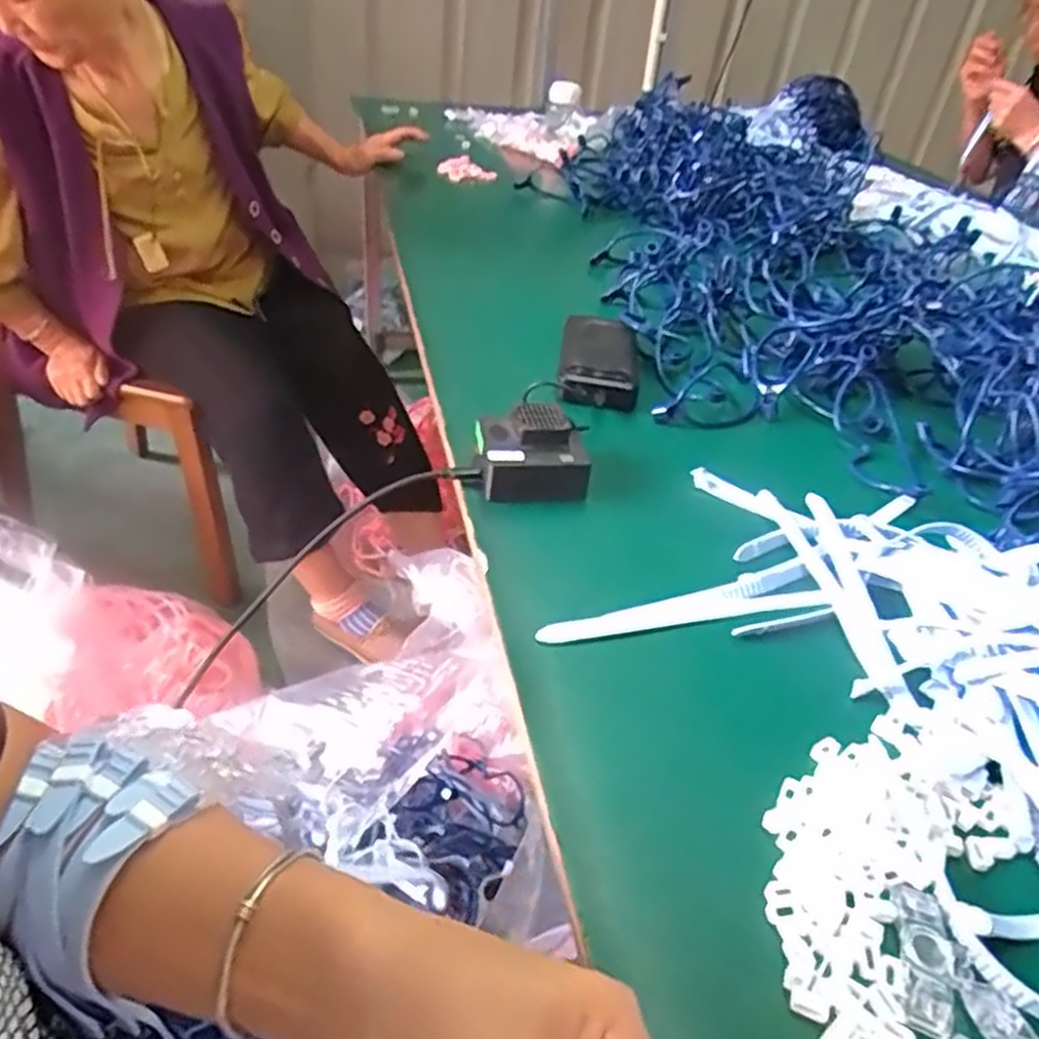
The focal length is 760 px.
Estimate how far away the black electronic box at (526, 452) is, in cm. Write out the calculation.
Edges: (477, 462), (590, 463)
True size: about 8.5 cm
Size in the image = sqrt((590 - 477)^2 + (463 - 462)^2) = 113 px
Distance = focal length * true size / size in the image = 760 * 8.5 / 113 = 57.2 cm
